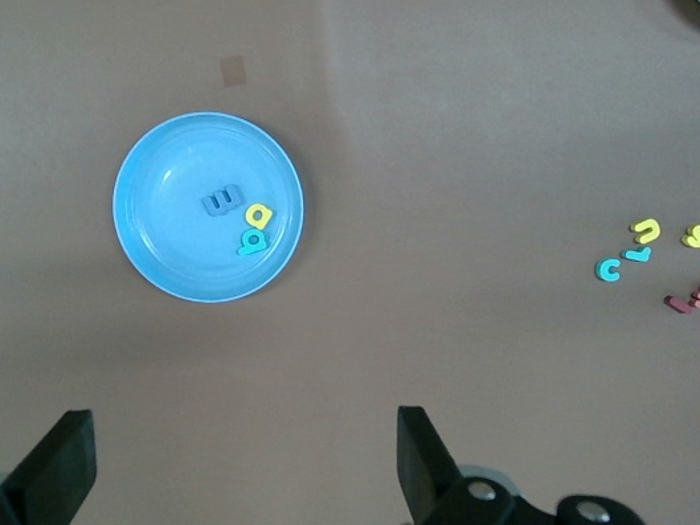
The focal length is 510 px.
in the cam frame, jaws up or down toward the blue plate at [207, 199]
up

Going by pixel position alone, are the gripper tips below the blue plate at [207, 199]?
yes

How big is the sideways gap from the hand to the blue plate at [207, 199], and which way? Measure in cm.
6.9 to the left

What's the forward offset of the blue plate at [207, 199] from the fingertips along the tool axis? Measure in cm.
39.0

